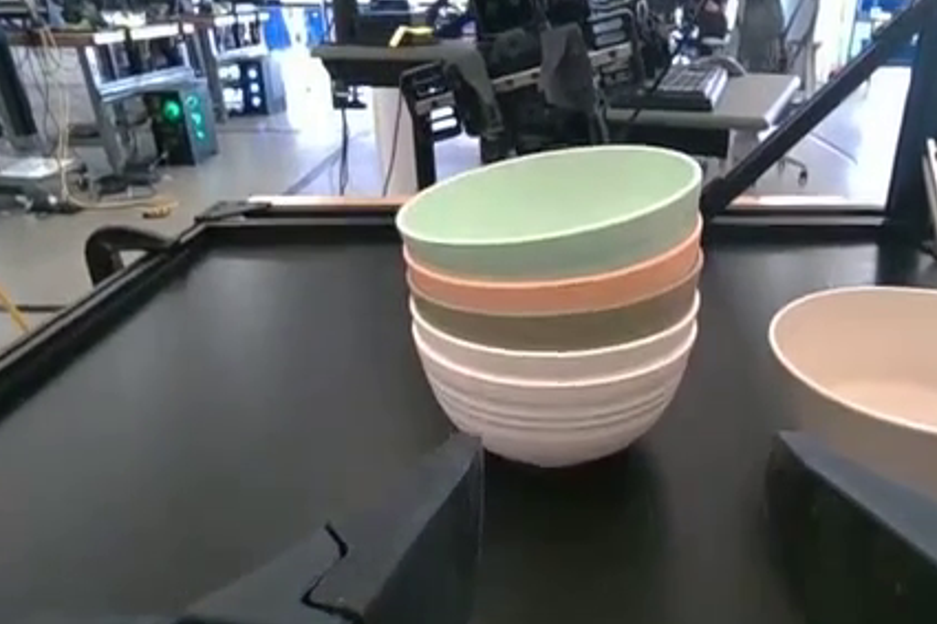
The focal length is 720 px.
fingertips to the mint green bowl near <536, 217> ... 33.1 centimeters.
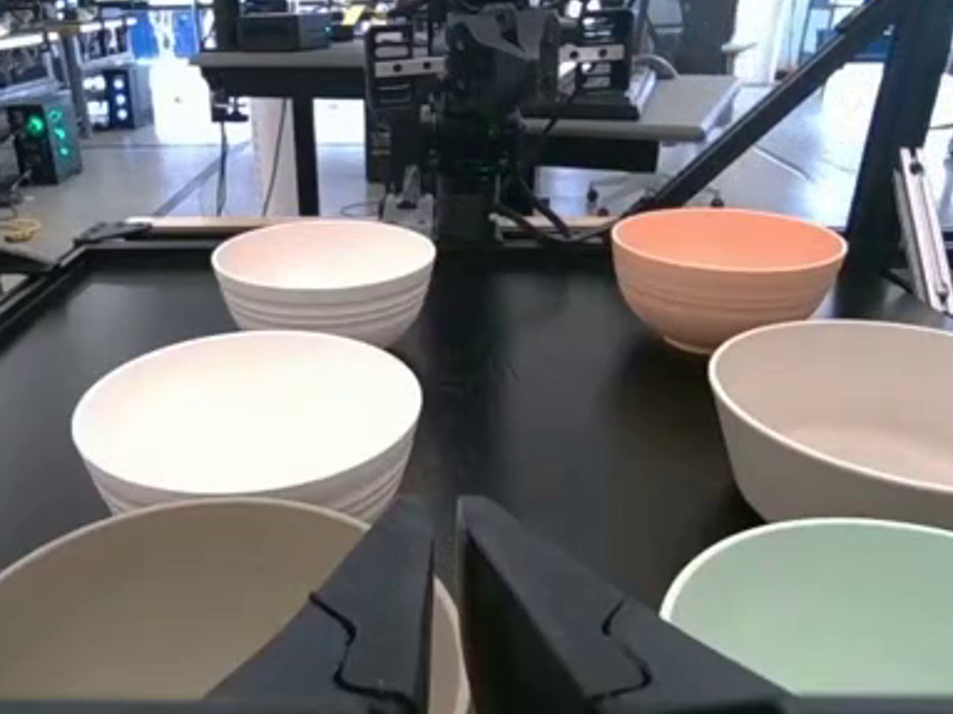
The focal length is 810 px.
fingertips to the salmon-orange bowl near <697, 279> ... 44.4 centimeters.
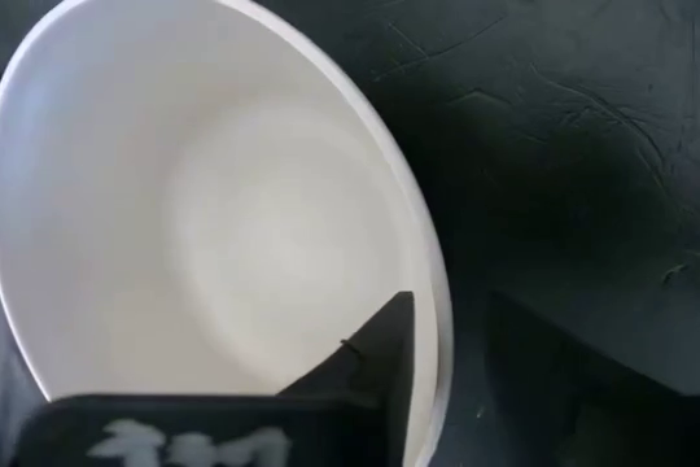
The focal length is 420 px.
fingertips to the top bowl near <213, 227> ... 13.5 centimeters.
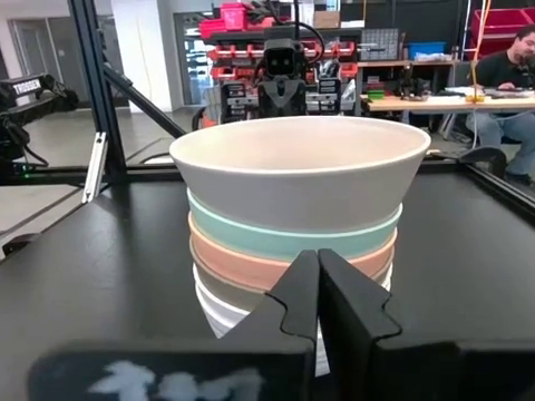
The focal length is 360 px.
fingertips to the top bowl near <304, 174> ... 7.5 centimeters.
